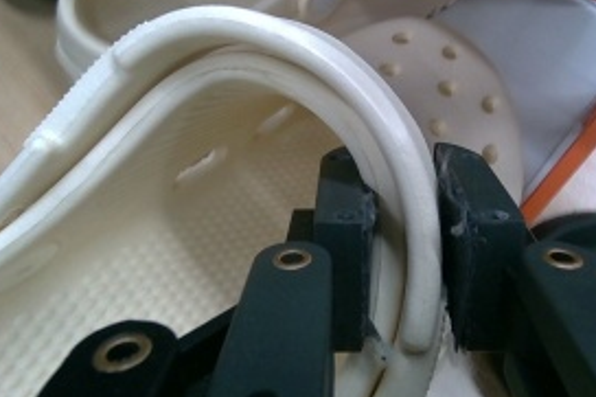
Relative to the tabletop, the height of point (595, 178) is 0 mm.
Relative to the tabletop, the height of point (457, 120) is 73 mm.
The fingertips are 102 mm off the tabletop.
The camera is 196 mm above the tabletop.
